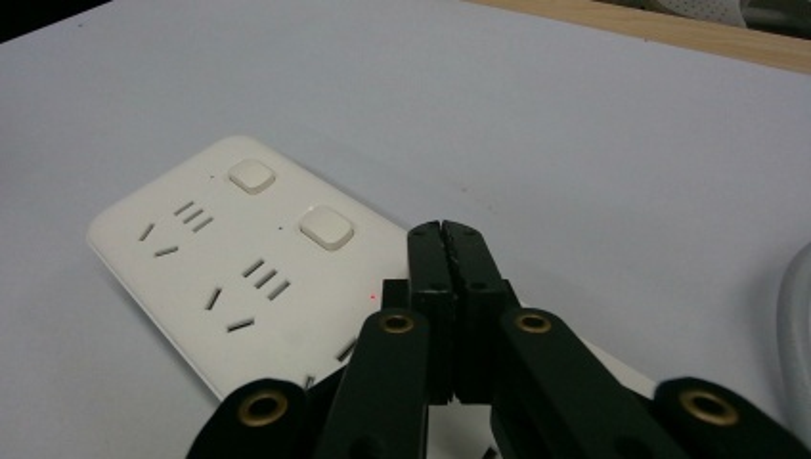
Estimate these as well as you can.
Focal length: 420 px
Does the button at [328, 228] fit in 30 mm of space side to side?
yep
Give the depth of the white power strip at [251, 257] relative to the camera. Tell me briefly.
130 mm or so.
